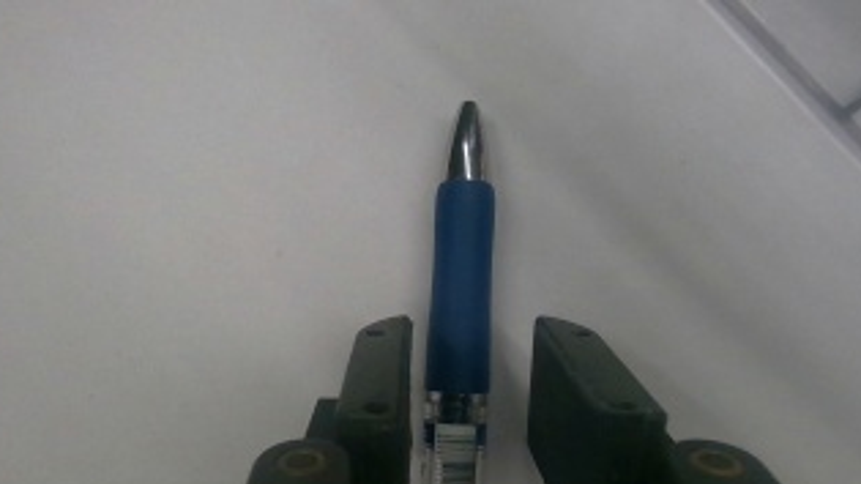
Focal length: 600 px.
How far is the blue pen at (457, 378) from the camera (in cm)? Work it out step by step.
Physical span ~ 1.1 cm
Edges: (428, 377), (488, 381)
Apparent span = sqrt((488 - 428)**2 + (381 - 377)**2) = 60 px
Depth = focal length * physical span / apparent span = 600 * 1.1 / 60 = 11.0 cm
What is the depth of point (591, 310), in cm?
11.6
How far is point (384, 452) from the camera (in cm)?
7.0
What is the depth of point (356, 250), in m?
0.120
